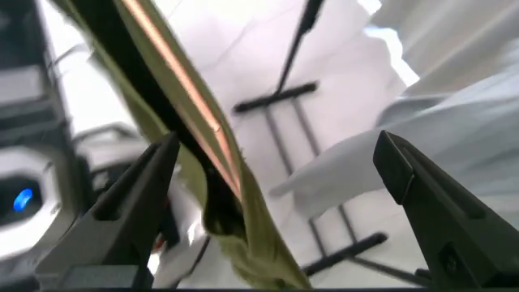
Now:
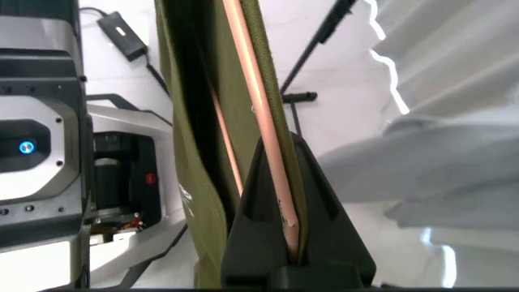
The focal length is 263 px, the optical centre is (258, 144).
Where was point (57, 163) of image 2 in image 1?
[53, 209]
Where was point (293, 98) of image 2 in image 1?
[293, 93]
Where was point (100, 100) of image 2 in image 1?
[105, 131]
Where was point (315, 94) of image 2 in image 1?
[313, 85]
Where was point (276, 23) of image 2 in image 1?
[261, 21]
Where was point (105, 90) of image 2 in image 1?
[107, 122]
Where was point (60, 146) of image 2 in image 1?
[52, 192]
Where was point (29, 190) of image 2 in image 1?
[30, 241]
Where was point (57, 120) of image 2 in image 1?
[48, 165]
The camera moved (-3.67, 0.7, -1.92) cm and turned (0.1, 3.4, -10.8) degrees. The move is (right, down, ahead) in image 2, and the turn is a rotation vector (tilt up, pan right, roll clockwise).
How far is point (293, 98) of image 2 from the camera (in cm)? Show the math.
Same point in image 1: (293, 93)
Lens distortion: small
Without the rotation = (293, 93) rotated by (-0.1, -3.4, 10.8) degrees = (286, 100)
Parallax in x = 286 - 293 = -7 px, too small to triangulate
Depth ≈ 123.1 cm
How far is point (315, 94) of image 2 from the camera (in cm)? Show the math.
Same point in image 1: (313, 85)
Lens distortion: small
Without the rotation = (313, 85) rotated by (-0.1, -3.4, 10.8) degrees = (307, 96)
Parallax in x = 307 - 315 = -8 px, too small to triangulate
Depth ≈ 125.1 cm
